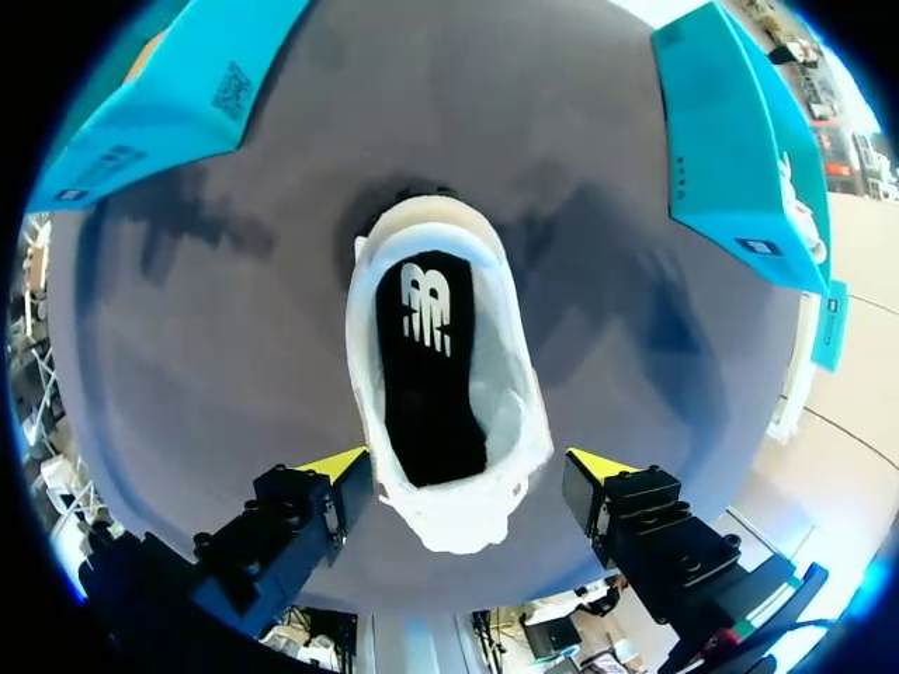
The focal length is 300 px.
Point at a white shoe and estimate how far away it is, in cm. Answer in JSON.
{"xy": [441, 372], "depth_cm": 19.3}
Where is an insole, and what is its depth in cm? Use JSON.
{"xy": [426, 294], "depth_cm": 17.2}
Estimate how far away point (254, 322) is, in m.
0.190
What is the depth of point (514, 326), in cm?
14.2
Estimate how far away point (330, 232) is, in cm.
18.7
